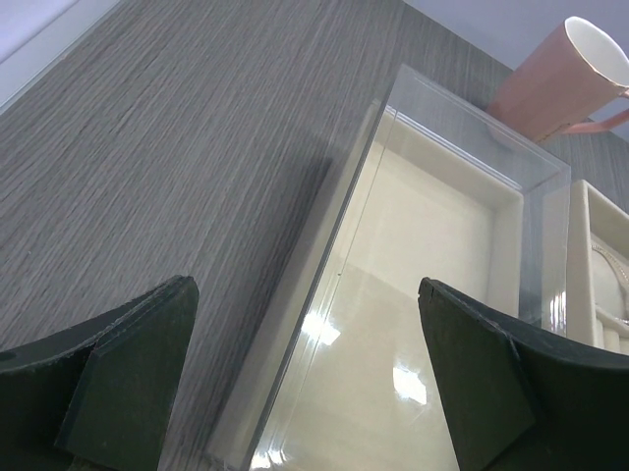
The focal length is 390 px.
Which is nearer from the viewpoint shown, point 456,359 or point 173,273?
point 456,359

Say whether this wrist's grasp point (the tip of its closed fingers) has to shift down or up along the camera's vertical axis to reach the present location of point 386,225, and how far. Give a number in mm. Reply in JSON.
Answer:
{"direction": "up", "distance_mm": 26}

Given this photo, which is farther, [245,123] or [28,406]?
[245,123]

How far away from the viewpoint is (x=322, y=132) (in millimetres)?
328

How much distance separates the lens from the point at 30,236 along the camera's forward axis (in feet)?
0.70

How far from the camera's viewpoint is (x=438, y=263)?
0.26m

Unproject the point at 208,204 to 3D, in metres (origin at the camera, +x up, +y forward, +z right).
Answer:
(0.022, 0.262, -0.072)

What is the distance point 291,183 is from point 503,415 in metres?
0.23

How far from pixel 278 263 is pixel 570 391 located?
21.1cm

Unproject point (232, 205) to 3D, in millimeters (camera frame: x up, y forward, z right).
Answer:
(22, 268, -58)

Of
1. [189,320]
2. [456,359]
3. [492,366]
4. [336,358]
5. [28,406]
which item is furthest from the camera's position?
[336,358]

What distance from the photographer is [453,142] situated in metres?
0.27

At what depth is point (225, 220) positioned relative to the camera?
0.859 feet

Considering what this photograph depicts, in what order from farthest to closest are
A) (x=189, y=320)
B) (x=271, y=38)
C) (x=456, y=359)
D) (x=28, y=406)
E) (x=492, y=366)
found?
(x=271, y=38)
(x=189, y=320)
(x=456, y=359)
(x=492, y=366)
(x=28, y=406)

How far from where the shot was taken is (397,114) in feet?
0.83

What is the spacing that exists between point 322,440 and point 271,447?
26 mm

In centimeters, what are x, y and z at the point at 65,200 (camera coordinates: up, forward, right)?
(2.2, 22.8, -14.9)

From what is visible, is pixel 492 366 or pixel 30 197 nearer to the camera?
pixel 492 366

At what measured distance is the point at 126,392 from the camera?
0.304ft

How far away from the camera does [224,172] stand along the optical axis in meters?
0.28

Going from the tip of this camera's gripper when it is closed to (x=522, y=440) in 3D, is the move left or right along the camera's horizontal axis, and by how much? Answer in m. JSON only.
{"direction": "right", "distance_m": 0.045}

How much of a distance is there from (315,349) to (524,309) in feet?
0.43

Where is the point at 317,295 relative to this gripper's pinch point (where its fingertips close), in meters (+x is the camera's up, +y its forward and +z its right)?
(-0.014, 0.065, 0.005)

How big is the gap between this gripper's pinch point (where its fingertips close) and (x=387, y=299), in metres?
0.10

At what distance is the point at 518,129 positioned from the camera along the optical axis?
389mm

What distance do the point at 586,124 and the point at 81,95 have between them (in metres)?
0.46

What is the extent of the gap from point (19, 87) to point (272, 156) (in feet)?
0.56
